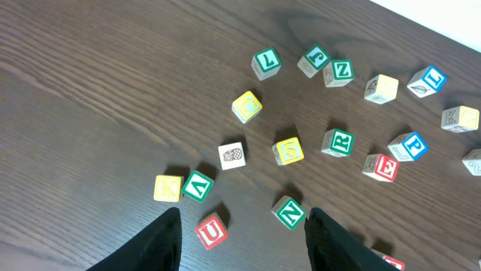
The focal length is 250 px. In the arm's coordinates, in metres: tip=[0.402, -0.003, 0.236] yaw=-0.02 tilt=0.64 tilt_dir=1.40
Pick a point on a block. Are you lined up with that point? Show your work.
Block: at (426, 83)
Where the gripper would land if lowered straight down: (221, 190)
Offset right in the picture ≈ 0.291 m
Offset up in the picture ≈ 0.154 m
Picture right, in the arm's axes = (cos(yaw), sin(yaw)) = (cos(-0.02), sin(-0.02)) = (1.000, -0.020)
Picture up, in the arm's axes = (-sin(yaw), cos(yaw)) = (0.020, 1.000)
Move = offset right * picture right + offset up * picture up = 0.291 * (1.000, -0.020) + 0.154 * (0.020, 1.000) = (0.294, 0.148) m
Goal = tip + move = (0.402, -0.003) + (0.294, 0.148) = (0.696, 0.145) m
Length of the move = sqrt(0.294^2 + 0.148^2) = 0.329 m
Lined up (within 0.02 m)? 0.329 >= 0.02, so no
